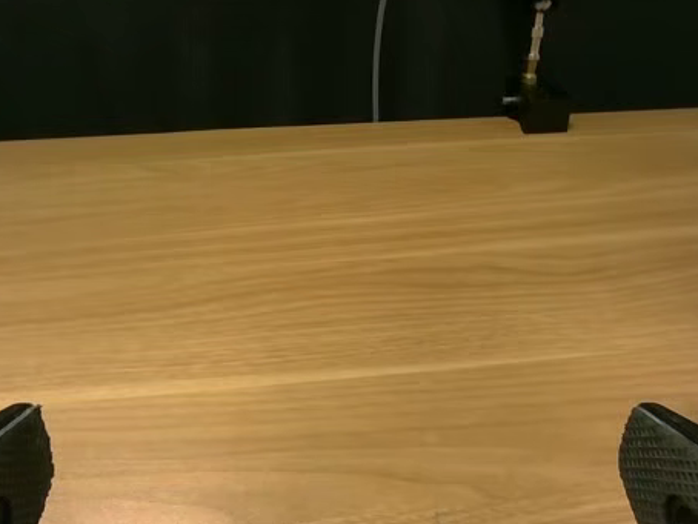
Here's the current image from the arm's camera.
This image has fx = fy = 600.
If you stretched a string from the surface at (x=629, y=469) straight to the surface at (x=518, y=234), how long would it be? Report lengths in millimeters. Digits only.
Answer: 364
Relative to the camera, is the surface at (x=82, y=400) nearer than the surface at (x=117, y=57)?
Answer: Yes.
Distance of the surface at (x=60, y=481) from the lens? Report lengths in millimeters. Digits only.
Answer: 262
